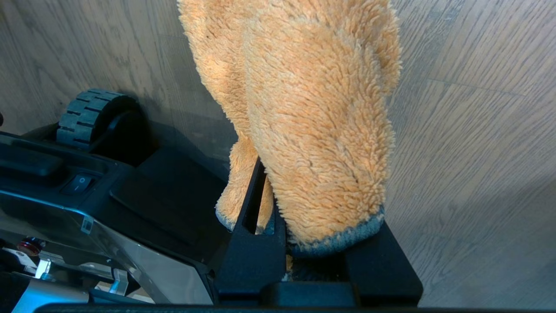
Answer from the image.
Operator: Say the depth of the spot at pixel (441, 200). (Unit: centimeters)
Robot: 46.6 cm
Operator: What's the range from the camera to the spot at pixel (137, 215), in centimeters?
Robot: 30.9 cm
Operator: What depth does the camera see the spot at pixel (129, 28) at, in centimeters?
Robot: 37.9 cm
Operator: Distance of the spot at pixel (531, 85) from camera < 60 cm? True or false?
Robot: true
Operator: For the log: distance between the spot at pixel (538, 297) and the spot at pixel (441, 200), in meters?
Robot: 0.349 m
